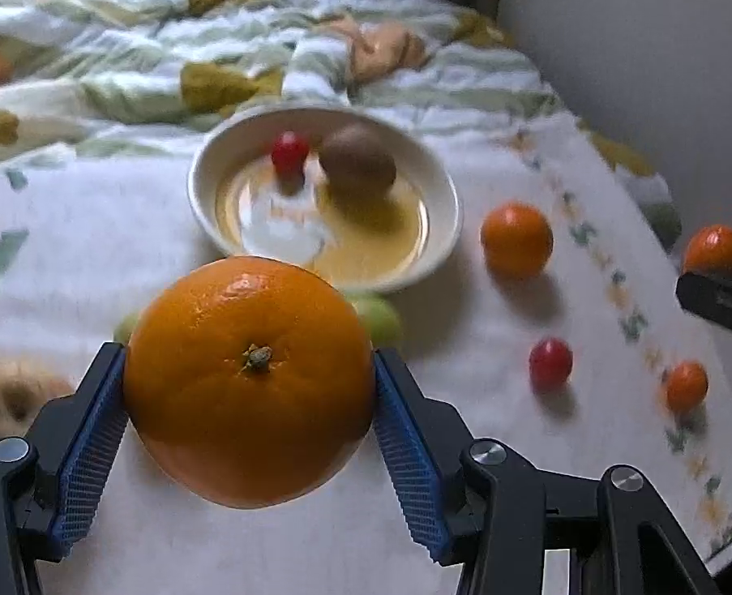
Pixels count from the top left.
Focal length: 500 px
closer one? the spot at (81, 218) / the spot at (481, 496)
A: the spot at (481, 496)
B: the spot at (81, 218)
A
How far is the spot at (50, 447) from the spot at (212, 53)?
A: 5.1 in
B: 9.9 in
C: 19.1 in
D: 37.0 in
D
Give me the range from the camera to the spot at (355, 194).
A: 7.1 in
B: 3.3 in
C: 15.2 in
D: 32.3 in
C
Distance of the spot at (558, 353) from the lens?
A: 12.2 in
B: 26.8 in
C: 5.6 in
A
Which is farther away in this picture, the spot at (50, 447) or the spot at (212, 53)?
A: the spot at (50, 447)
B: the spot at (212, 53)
B
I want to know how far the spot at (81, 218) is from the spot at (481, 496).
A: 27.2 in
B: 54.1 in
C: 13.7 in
C
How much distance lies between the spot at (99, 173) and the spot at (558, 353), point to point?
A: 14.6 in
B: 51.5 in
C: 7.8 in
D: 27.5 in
A
